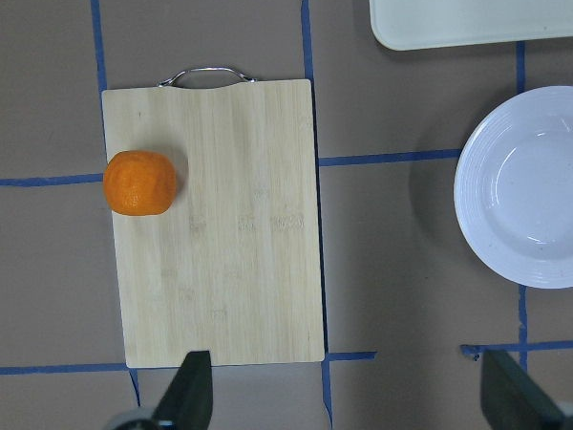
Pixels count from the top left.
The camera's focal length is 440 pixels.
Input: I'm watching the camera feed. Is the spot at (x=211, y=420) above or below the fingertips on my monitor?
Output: below
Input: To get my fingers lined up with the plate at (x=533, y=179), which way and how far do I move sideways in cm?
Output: 24.3 cm right
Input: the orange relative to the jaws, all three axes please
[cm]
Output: 18.4 cm left, 4.5 cm up and 29.0 cm forward
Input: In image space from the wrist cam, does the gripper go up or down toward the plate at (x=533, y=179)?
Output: up
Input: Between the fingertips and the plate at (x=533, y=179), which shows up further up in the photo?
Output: the plate at (x=533, y=179)
